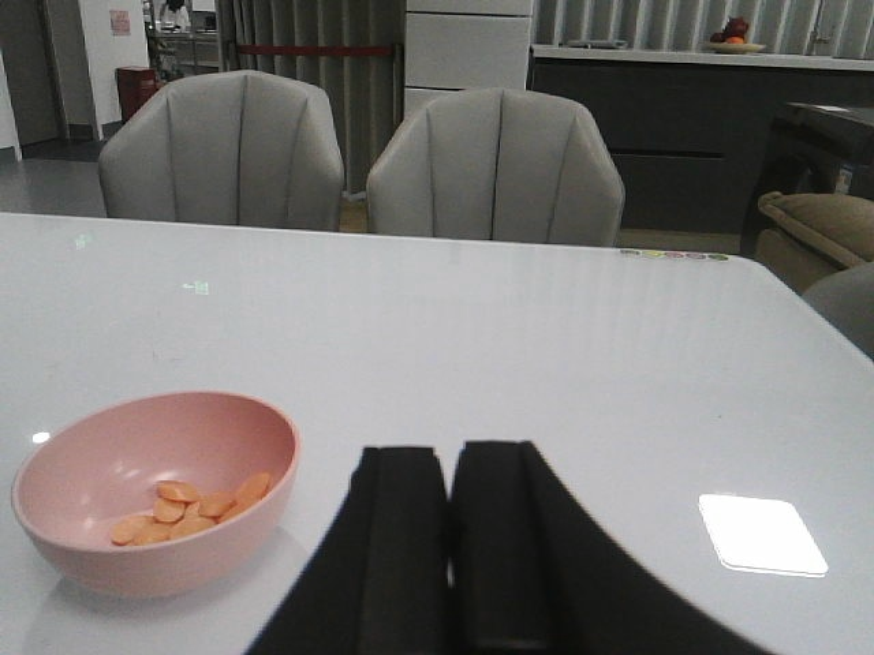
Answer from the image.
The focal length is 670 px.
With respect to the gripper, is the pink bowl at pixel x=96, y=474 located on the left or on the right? left
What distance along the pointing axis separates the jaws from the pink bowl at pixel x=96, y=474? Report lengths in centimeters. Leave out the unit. 20.4
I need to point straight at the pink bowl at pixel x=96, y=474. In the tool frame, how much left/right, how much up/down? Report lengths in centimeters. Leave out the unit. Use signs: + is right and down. -18.1, 13.3
